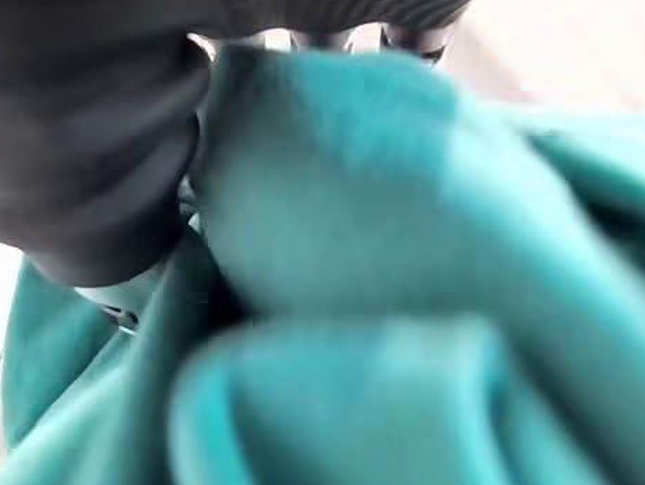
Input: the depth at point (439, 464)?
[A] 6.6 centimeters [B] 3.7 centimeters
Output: [A] 6.6 centimeters
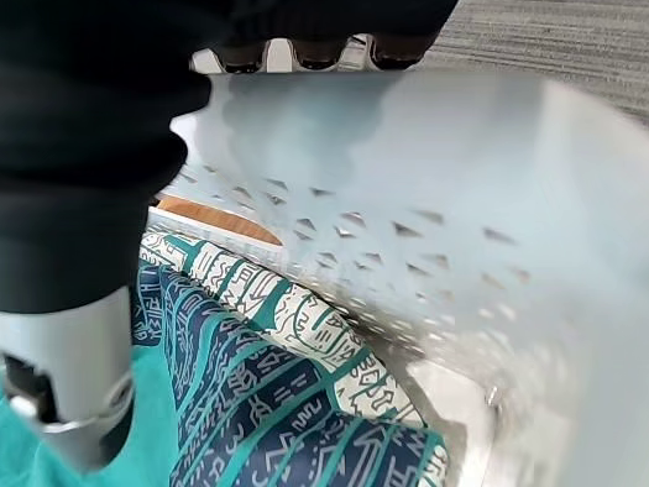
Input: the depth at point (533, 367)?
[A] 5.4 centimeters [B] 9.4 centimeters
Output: [B] 9.4 centimeters
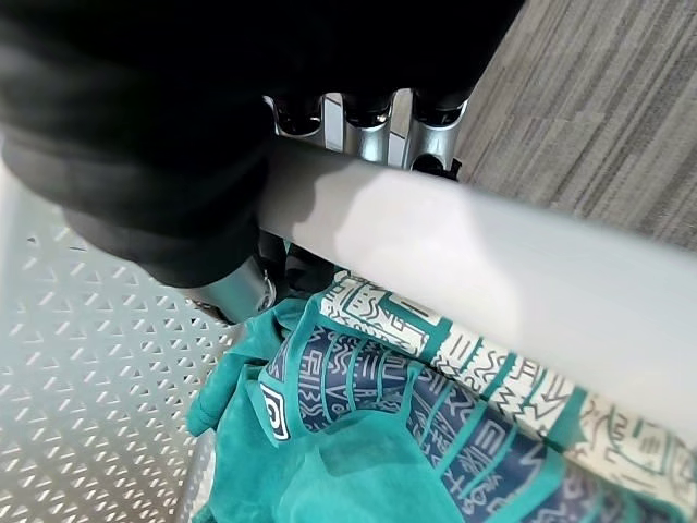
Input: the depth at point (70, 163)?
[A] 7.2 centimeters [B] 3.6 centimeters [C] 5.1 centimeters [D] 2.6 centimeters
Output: [C] 5.1 centimeters
